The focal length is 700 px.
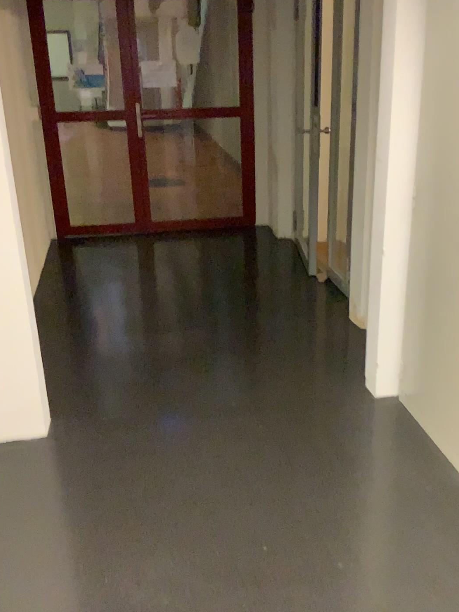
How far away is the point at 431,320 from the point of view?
9.24ft

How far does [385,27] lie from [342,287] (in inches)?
91.2

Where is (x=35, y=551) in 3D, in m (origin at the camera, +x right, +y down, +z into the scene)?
(-0.65, 0.83, 2.35)

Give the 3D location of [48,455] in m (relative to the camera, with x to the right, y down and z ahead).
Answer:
(-0.75, 0.62, 2.92)

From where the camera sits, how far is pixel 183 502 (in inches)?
101

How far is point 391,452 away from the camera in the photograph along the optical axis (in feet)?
9.29

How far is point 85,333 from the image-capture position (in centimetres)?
421

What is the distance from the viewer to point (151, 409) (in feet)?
10.8

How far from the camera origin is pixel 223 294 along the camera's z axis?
4802 millimetres

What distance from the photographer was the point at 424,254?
283 centimetres

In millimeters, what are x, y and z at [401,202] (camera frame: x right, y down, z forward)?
(720, -434, 2910)

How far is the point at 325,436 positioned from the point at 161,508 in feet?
2.72

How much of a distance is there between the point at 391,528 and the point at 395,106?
165 cm

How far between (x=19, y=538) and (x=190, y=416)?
3.28 ft

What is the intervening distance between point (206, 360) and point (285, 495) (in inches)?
52.3

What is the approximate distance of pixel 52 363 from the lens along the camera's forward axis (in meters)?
3.85

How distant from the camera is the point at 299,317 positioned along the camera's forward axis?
4.37 metres
